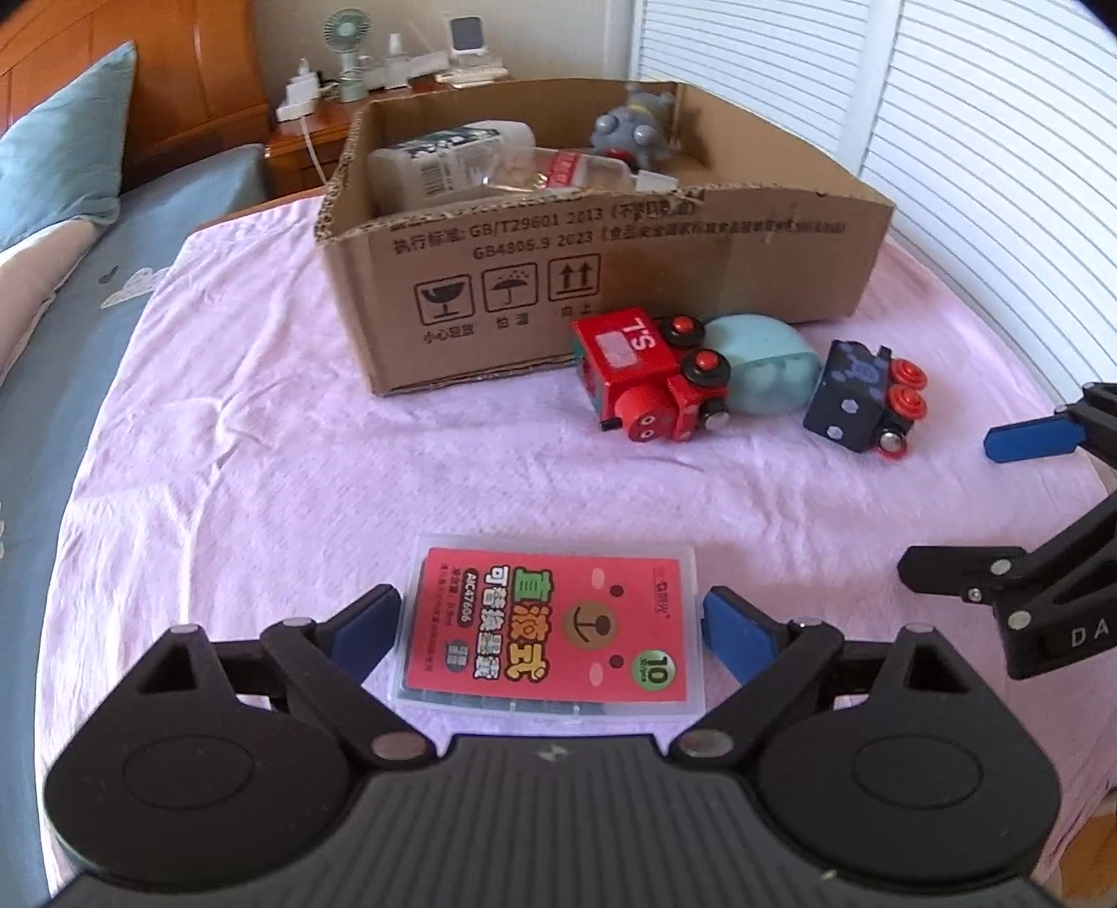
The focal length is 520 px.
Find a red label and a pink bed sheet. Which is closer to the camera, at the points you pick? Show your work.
Red label: at (576, 628), depth: about 14.2 cm
Pink bed sheet: at (246, 489), depth: about 18.1 cm
Compare the depths: 14.2 < 18.1
Closer: red label
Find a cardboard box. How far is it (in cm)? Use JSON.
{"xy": [463, 291], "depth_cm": 17.7}
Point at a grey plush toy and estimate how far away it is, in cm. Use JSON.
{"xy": [630, 133], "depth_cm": 30.3}
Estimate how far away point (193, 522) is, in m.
0.171
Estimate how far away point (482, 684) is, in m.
0.129
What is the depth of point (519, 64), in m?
0.965
